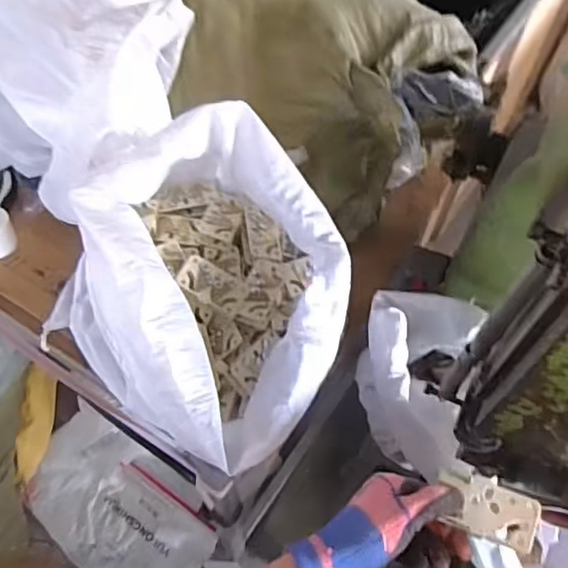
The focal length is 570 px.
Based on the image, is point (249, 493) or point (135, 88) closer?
point (135, 88)

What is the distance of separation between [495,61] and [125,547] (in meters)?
1.357

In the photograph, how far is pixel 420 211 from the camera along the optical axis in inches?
35.23

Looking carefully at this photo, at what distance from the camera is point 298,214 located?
59.5cm

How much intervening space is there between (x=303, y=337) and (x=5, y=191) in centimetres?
58.5

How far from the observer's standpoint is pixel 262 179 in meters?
0.614

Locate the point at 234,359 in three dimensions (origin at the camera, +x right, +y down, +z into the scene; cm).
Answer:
(-5.7, 8.6, 63.6)

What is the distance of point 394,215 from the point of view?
0.908 metres

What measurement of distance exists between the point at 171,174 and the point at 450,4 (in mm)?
1281

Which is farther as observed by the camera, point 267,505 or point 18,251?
point 267,505

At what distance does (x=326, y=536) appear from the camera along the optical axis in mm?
422

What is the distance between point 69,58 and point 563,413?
0.575 meters

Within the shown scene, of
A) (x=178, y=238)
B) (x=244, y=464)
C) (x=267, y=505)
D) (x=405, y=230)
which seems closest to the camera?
(x=244, y=464)

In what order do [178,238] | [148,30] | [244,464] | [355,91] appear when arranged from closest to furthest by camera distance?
[244,464], [148,30], [178,238], [355,91]

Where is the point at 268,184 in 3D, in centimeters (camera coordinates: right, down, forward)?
(-1.7, -10.5, 61.0)

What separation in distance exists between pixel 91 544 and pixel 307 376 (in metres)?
1.140

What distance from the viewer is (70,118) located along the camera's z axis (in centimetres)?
58.0

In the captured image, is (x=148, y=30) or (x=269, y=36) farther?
(x=269, y=36)

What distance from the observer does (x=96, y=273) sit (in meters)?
0.552

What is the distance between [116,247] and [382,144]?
433 mm

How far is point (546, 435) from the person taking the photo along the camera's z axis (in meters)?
0.279

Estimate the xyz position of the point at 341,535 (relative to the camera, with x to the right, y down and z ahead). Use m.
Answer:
(0.043, 0.189, 0.421)

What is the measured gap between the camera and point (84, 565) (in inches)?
53.47
